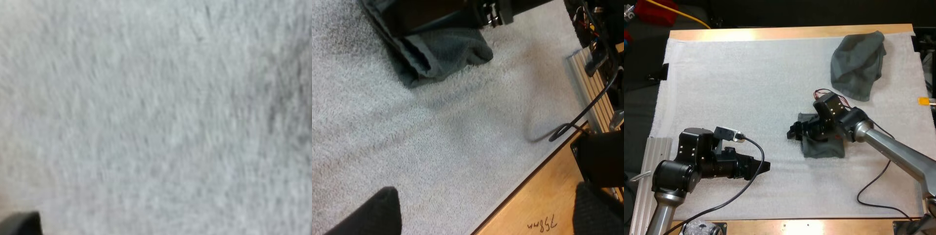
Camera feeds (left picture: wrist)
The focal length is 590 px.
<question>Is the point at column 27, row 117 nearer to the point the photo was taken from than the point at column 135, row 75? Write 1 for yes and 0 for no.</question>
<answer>0</answer>
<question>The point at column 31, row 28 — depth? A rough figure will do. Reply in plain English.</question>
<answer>The distance between the lens and the point at column 31, row 28 is 0.26 meters.</answer>
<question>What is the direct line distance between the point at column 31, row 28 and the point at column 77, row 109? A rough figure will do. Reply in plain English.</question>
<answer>The vector from the point at column 31, row 28 to the point at column 77, row 109 has a length of 0.04 meters.</answer>
